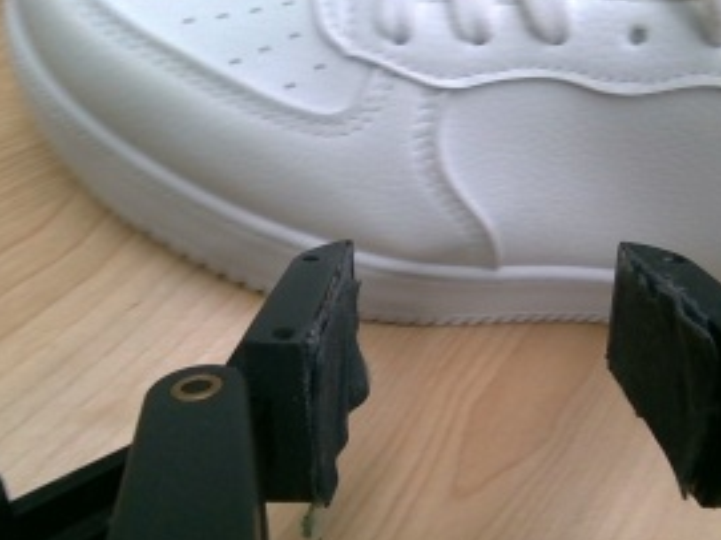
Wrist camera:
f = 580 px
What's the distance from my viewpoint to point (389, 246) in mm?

Approx. 138 mm

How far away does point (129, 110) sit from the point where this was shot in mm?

Approx. 132 mm

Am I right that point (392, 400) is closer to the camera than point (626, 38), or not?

No

